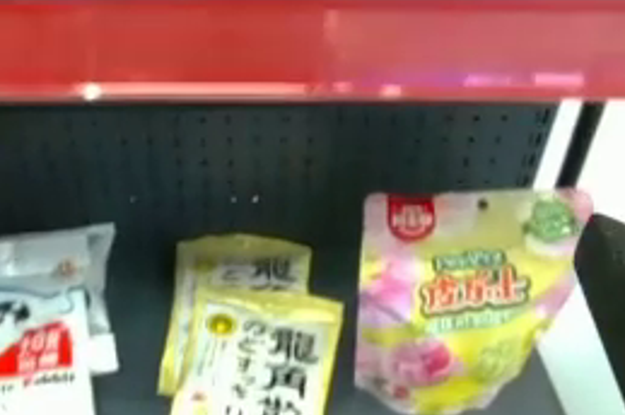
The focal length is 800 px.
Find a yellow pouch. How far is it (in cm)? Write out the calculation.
Pixel: (247, 406)
Edges: (185, 373), (328, 398)
Size in the image = √((328 − 185)² + (398 − 373)²) = 145 px
True size ≈ 12.1 cm
Depth = focal length × true size ÷ size in the image = 800 × 12.1 ÷ 145 = 66.8 cm
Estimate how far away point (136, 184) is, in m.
0.779
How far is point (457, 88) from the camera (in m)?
0.332
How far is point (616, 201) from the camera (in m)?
1.581
